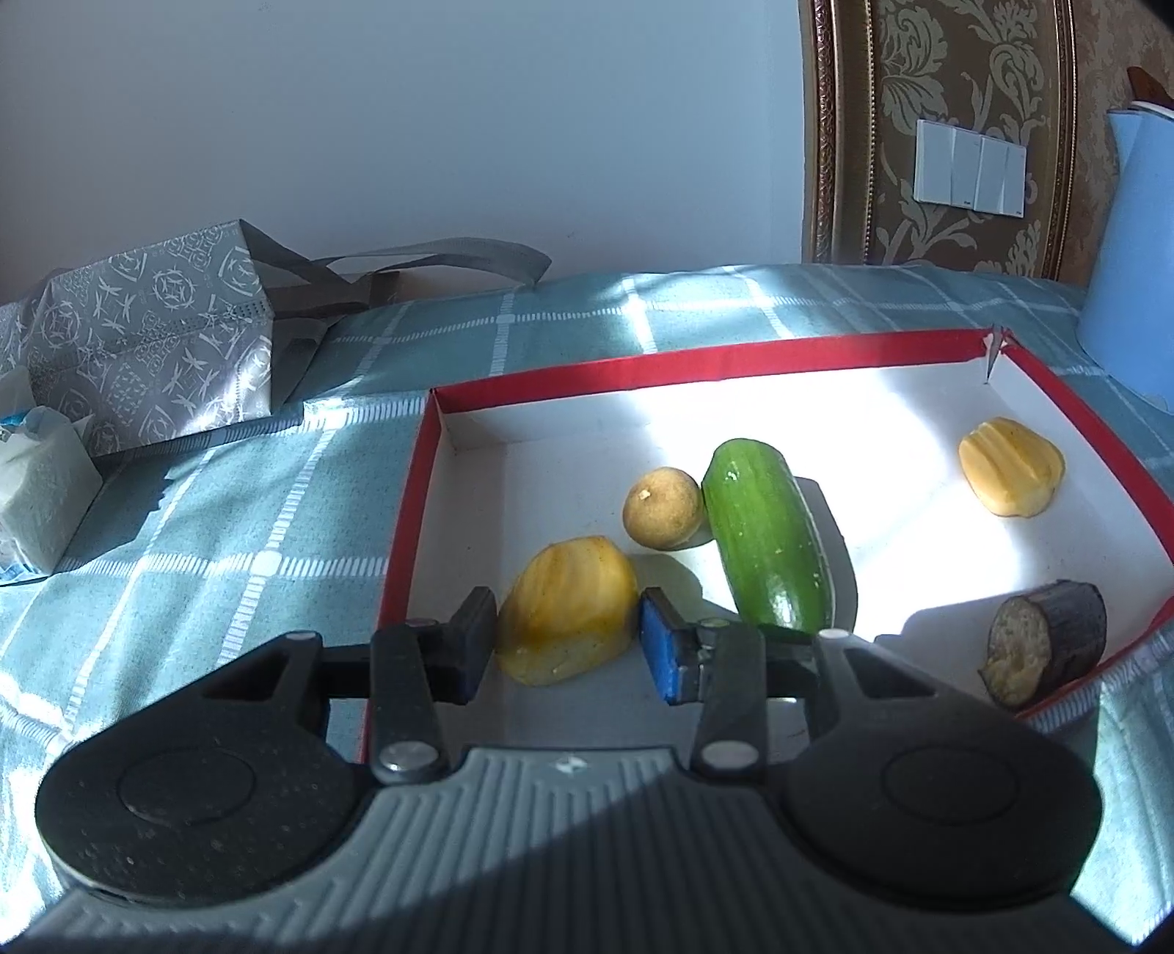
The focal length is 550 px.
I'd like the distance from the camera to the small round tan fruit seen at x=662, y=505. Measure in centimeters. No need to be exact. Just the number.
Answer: 18
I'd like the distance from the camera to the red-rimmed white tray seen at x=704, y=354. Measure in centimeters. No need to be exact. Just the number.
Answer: 24
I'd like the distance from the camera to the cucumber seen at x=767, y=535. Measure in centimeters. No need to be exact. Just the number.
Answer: 15
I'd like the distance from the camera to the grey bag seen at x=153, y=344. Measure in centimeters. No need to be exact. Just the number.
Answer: 27
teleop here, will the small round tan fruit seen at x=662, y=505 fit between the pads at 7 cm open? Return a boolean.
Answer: True
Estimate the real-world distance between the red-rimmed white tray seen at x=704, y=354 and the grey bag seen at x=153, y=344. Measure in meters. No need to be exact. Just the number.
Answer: 0.33
